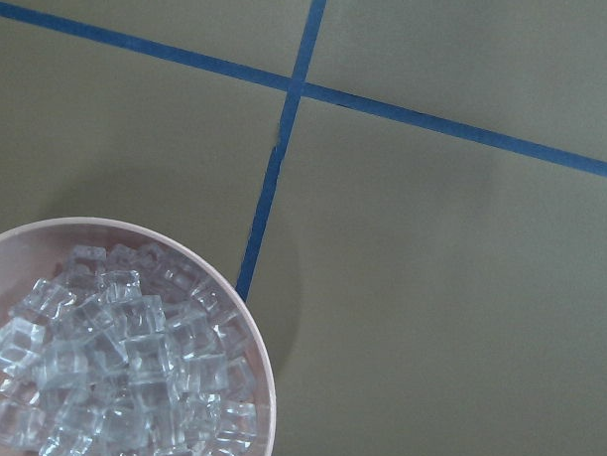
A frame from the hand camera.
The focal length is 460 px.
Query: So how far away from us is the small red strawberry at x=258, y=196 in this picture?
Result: I can't find the small red strawberry in this picture.
